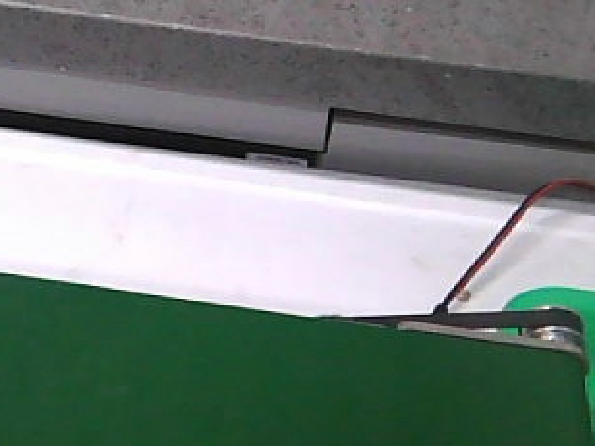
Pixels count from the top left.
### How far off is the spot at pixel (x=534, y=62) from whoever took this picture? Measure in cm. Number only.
52.7

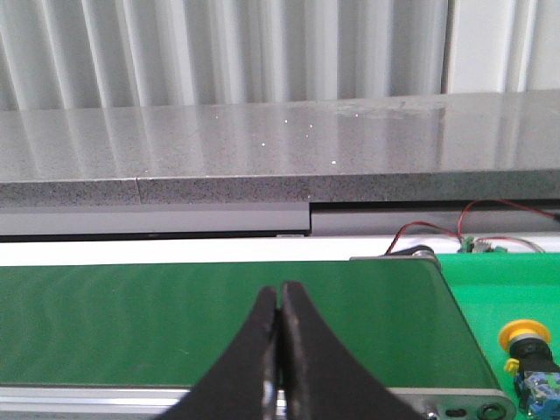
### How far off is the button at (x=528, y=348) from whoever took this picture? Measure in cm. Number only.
33.7

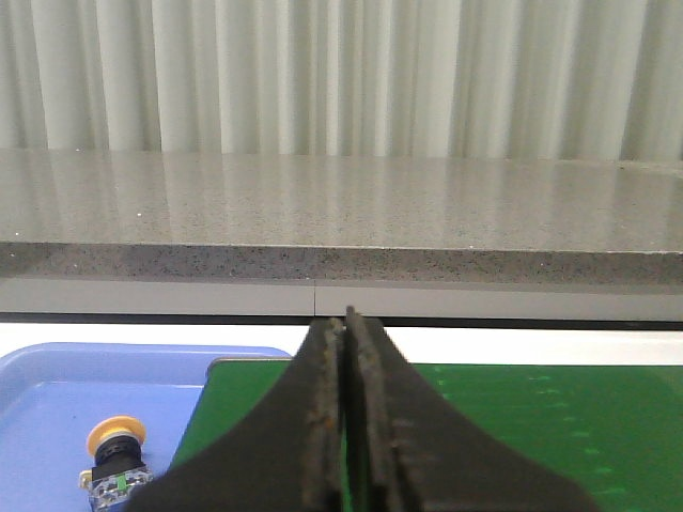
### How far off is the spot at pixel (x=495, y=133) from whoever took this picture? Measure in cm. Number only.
104.2

